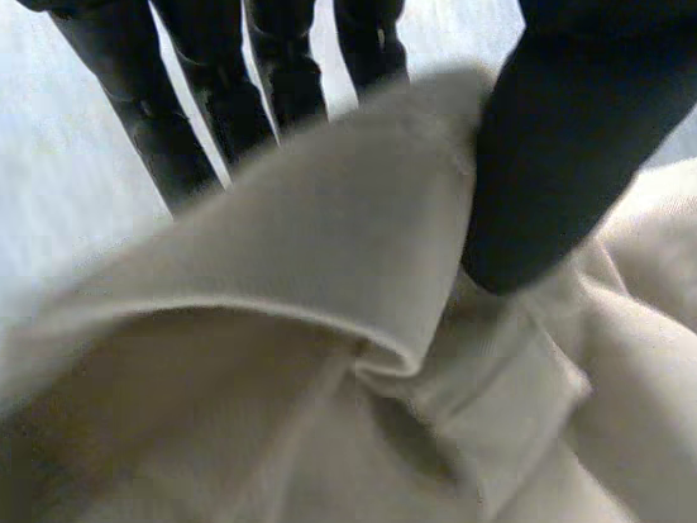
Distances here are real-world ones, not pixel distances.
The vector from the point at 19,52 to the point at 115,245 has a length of 8.8 inches.
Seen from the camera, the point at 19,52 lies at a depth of 20.5 inches.
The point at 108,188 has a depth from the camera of 21.3 inches.
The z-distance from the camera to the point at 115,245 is 21.2 inches.
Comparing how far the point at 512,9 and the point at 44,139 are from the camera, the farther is the point at 512,9.
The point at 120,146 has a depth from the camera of 21.8 inches.
